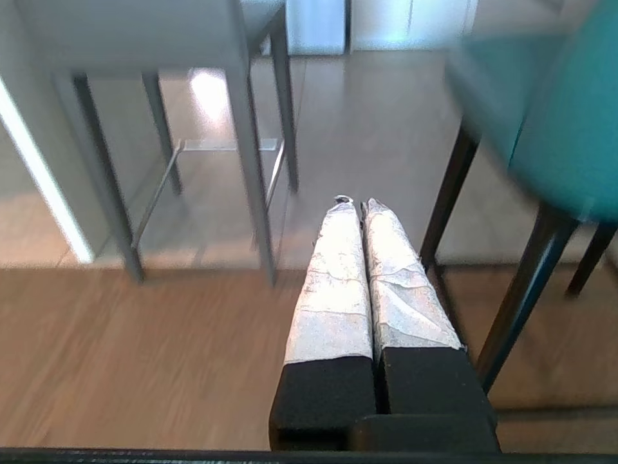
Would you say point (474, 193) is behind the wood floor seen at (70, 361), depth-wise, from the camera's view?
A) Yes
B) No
A
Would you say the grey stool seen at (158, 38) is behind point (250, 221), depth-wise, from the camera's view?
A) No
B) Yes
A
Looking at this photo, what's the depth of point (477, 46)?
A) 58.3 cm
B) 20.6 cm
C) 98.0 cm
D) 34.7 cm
A
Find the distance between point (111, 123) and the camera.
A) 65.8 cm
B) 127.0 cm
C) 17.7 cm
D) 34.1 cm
B
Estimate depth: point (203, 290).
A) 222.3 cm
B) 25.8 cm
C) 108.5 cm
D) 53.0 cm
C
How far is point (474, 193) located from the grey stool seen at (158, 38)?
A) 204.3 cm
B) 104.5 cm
B
